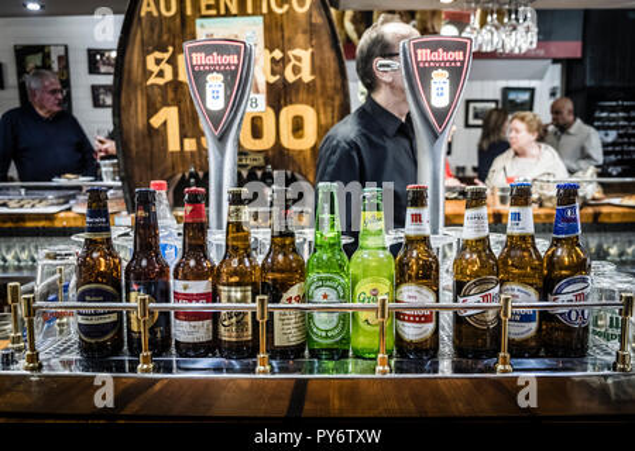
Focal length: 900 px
Q: Would you say the beer bottle @ 328,281 is wider than 0.03 m?
1: No
2: Yes
A: 2
Q: For this image, determine the depth of the man in dark sweater @ 376,131.
1: 0.6 m
2: 1.2 m
3: 2.2 m
4: 0.3 m
A: 3
Q: Would a ruler show the brown beer bottle @ 416,281 as wider than 0.04 m?
1: No
2: Yes
A: 2
Q: Please report the distance between the lens and the brown beer bottle @ 416,281.
1: 12.9 m
2: 1.4 m
3: 6.1 m
4: 2.9 m
A: 2
